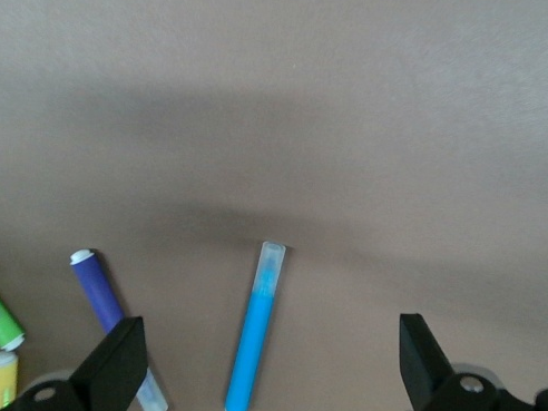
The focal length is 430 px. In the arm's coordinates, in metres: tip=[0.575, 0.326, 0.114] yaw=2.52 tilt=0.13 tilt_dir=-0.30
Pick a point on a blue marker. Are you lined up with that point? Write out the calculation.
Blue marker: at (272, 252)
Going straight down, the gripper lands at: (304, 227)
Error right in the picture ≈ -0.021 m
Error up in the picture ≈ -0.017 m
Picture right, in the arm's axes = (cos(yaw), sin(yaw)) = (cos(2.52), sin(2.52)) = (-0.813, 0.582)
Picture up, in the arm's axes = (-sin(yaw), cos(yaw)) = (-0.582, -0.813)
Move = error right × picture right + error up × picture up = -0.021 × (-0.813, 0.582) + (-0.017) × (-0.582, -0.813) = (0.027, 0.002) m
Goal = tip + move = (0.575, 0.326) + (0.027, 0.002) = (0.602, 0.328) m
Length of the move = √(0.027² + 0.002²) = 0.027 m
Lined up (within 0.02 m)? 0.027 ≥ 0.02, so no
